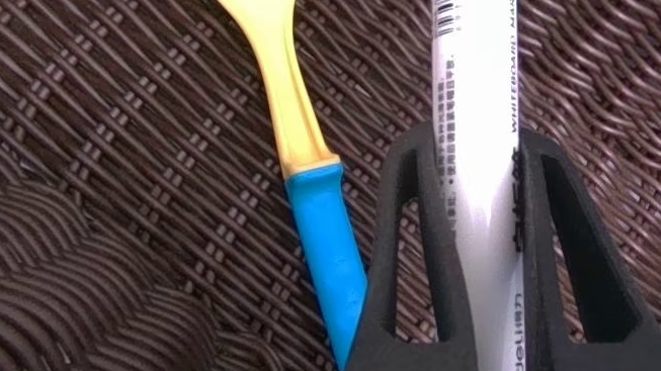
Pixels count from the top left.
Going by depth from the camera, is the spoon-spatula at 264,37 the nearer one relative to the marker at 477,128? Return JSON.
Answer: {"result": false}
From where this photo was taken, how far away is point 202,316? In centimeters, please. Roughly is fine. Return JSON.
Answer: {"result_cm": 19}
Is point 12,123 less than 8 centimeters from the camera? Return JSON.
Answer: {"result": false}
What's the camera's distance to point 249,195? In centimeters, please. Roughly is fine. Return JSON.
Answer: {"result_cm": 20}
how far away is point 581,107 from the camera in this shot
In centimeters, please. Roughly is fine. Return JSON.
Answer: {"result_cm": 22}
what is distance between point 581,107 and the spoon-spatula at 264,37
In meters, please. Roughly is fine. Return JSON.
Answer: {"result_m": 0.11}
